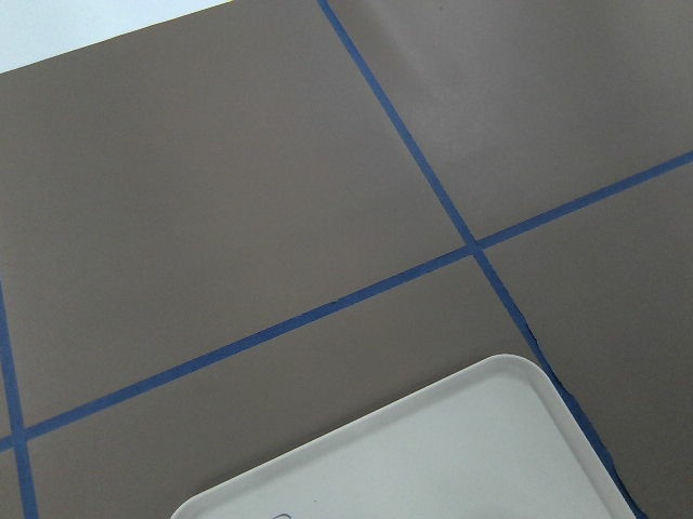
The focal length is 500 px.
> Using depth, how far is pixel (534, 29) from pixel (526, 244)?
272 mm.
> Report the point-to-point distance between pixel (134, 487) and pixel (155, 202).
247 mm.
> Estimate the camera's range to pixel (16, 318).
430 mm.
> So how far away from us is pixel (543, 189) in this picture?
472 mm.
> Depth of pixel (155, 202) from the viewer?
476 mm.
> Could you estimate how far pixel (219, 413) is from the camera?
393 mm.
> Depth to pixel (526, 244), please.
448 mm.
